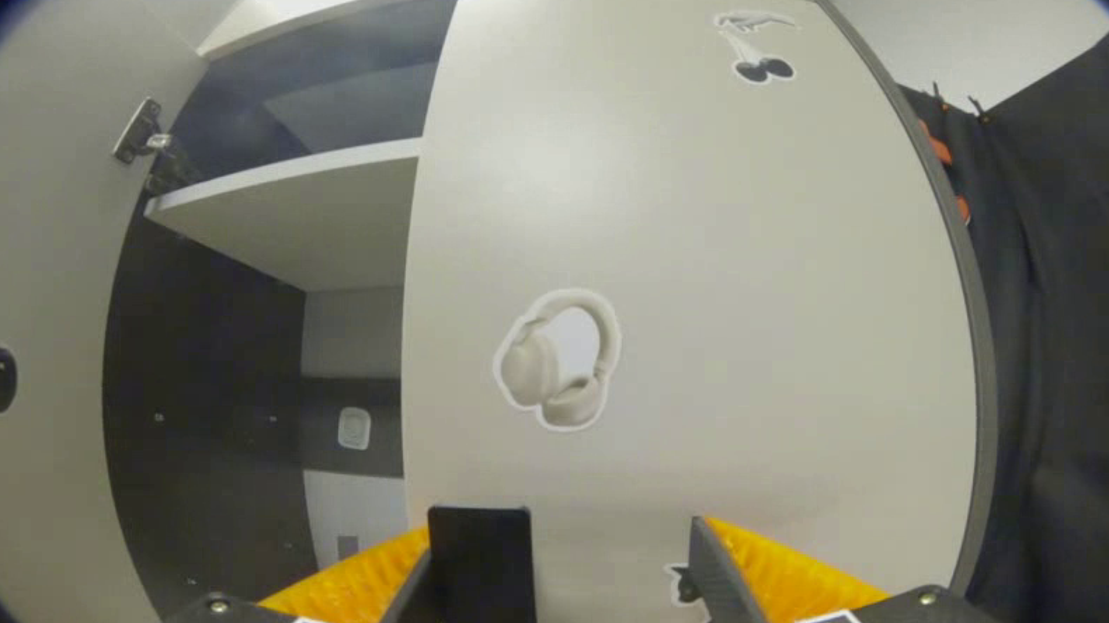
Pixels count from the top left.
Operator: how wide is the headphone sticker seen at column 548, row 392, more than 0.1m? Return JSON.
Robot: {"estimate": false}
